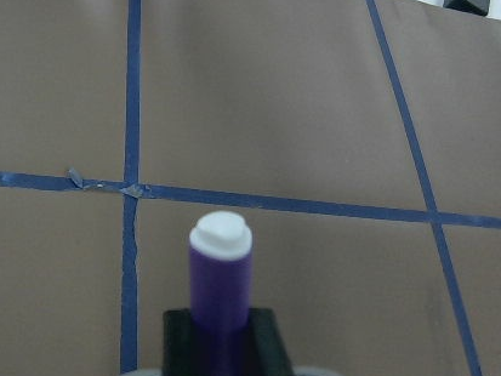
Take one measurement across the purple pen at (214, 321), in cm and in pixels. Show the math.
Real span ≈ 1.4 cm
Endpoints: (193, 321), (246, 321)
Apparent span = 246 - 193 = 53 px
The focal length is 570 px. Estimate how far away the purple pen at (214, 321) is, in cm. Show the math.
Distance = focal length · real span / apparent span = 570 · 1.4 / 53 = 15.1 cm
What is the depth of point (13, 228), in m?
0.326
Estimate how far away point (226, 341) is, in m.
0.145
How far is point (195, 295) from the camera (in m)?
0.144
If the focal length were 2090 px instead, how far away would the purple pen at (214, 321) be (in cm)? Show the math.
Distance = focal length · real span / apparent span = 2090 · 1.4 / 53 = 55.2 cm
